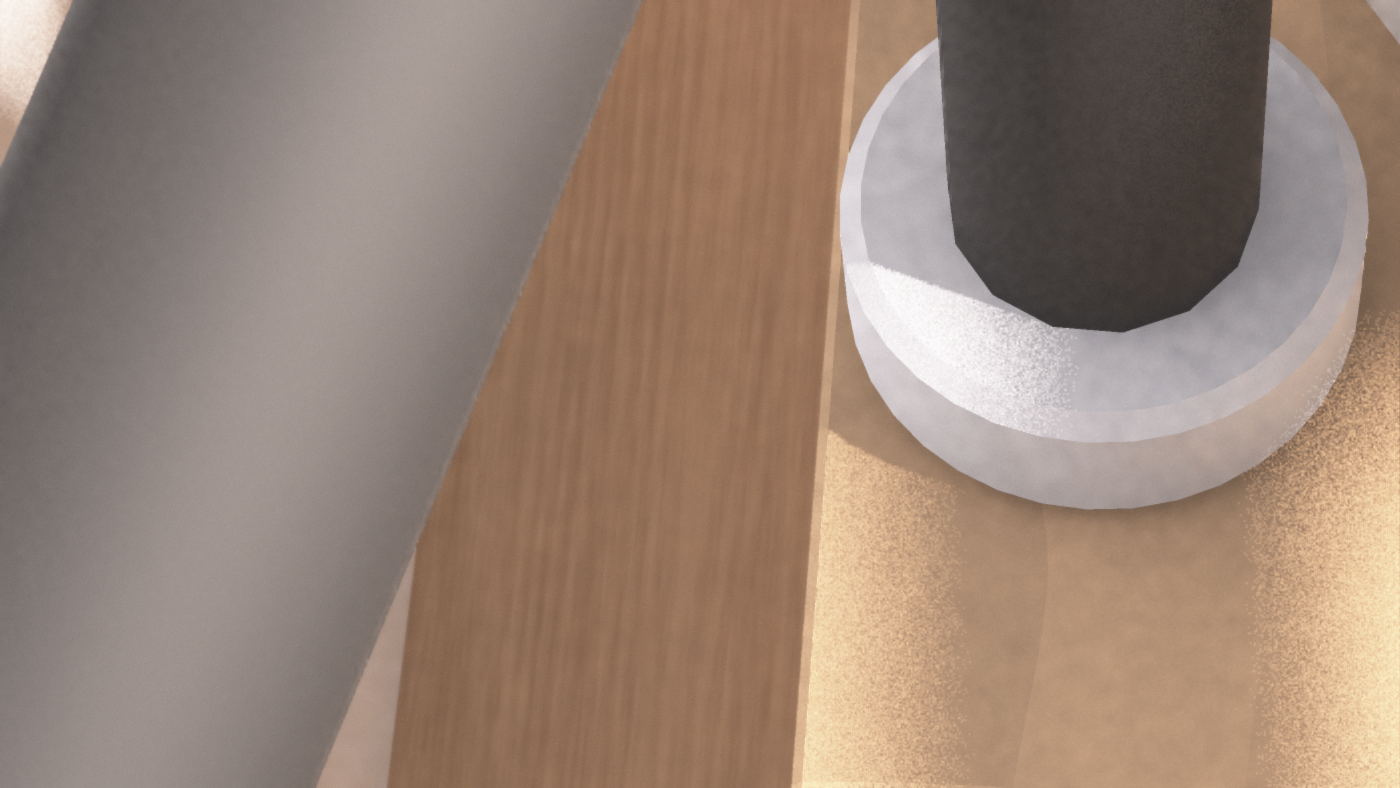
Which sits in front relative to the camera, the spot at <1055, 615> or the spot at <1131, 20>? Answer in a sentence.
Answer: Looking at the spot at <1055, 615> and the spot at <1131, 20>, what sits nearer the lens is the spot at <1131, 20>.
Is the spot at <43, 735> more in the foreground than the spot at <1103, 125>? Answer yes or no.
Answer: yes
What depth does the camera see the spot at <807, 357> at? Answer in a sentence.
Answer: Along the camera's viewing axis, the spot at <807, 357> is 184.2 centimetres out.
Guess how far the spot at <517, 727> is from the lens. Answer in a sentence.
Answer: The range from the camera to the spot at <517, 727> is 177.4 centimetres.
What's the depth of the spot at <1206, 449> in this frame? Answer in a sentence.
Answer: From the lens, the spot at <1206, 449> is about 76.2 centimetres away.
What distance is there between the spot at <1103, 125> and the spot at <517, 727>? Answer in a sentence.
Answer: The spot at <517, 727> lies at a distance from the spot at <1103, 125> of about 110.2 centimetres.
